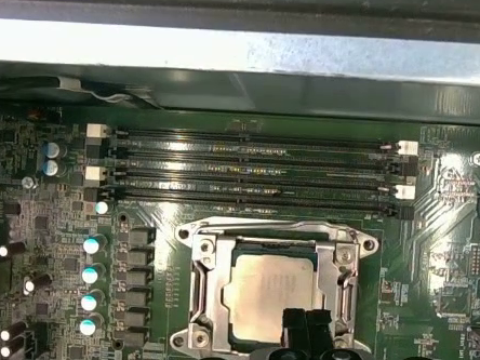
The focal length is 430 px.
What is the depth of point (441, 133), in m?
0.215
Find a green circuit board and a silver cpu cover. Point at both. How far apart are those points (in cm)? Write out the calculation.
Green circuit board: pixel (448, 272), depth ≈ 21.7 cm
Silver cpu cover: pixel (251, 275), depth ≈ 21.1 cm
Difference in the image plane ≈ 9.9 cm
Depth difference = 21.7 - 21.1 = 0.6 cm
Distance = √(difference in the image plane² + depth difference²) = √(9.9² + 0.6²) = 9.9 cm
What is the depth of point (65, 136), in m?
0.219
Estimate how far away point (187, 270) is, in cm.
21.9
